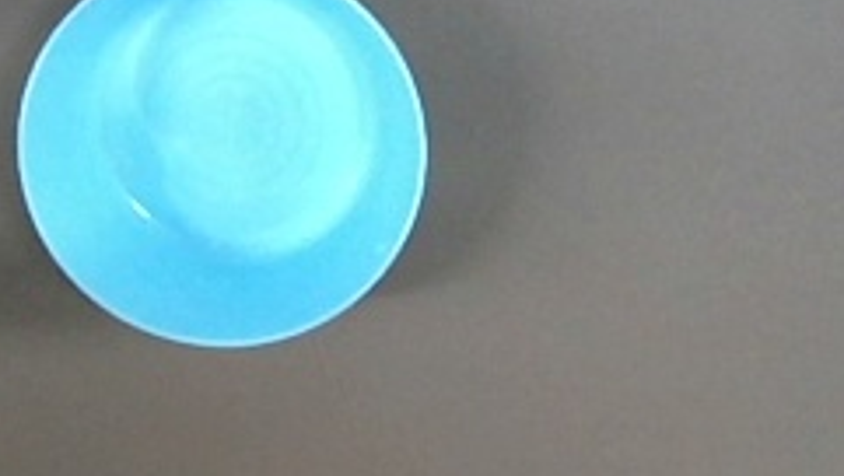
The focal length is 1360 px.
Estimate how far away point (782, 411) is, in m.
0.458
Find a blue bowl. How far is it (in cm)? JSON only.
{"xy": [218, 110], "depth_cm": 44.0}
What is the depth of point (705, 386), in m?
0.457
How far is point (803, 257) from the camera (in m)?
0.446
